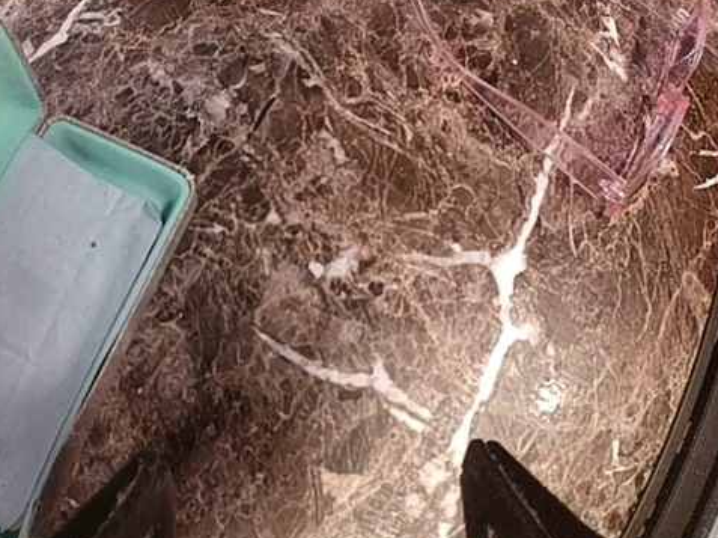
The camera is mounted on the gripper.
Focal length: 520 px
the light blue cloth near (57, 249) lateral offset from jaws (cm; count right as positive) ... -9.4
estimated depth of the light blue cloth (cm) ... 17.3
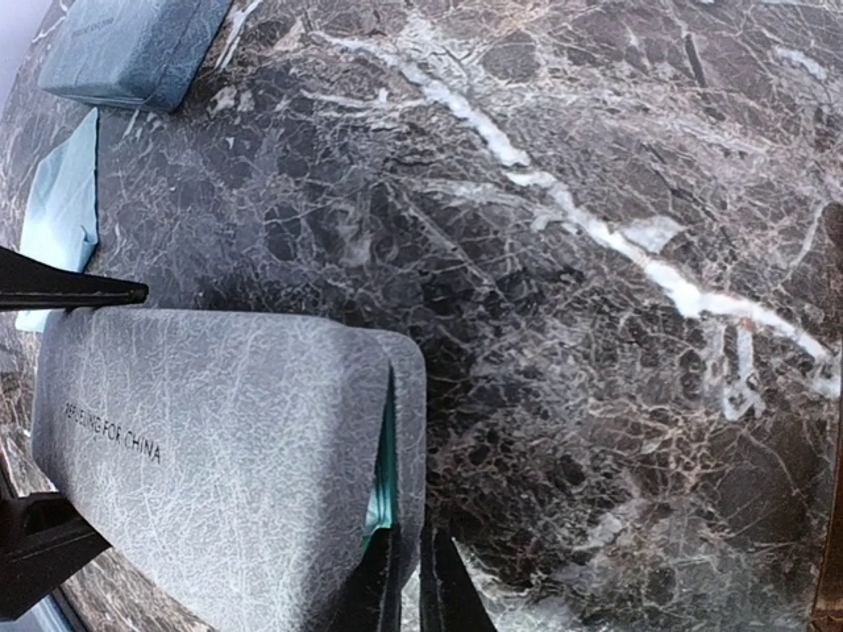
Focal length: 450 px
the grey case near (208, 437) lateral offset from jaws (cm; positive means right) ... -4.0
estimated depth of the light blue cloth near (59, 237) (cm) ... 20.9
